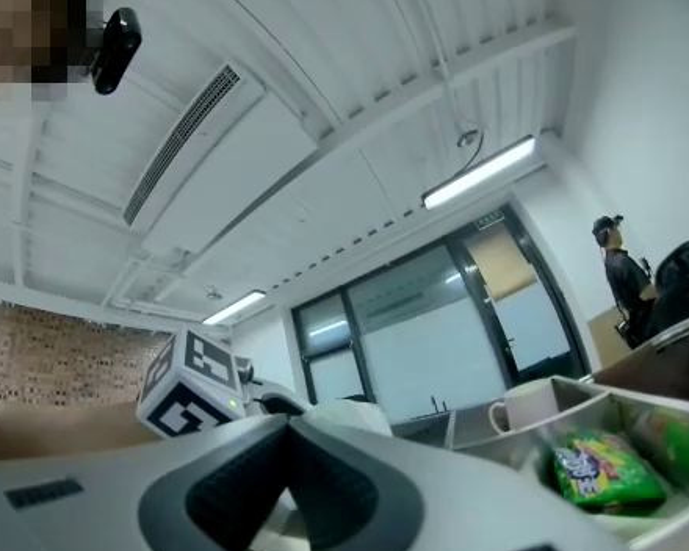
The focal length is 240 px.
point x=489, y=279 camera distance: 2.91 metres
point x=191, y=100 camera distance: 1.02 metres
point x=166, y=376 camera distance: 0.12 metres
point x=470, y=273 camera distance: 3.04 metres
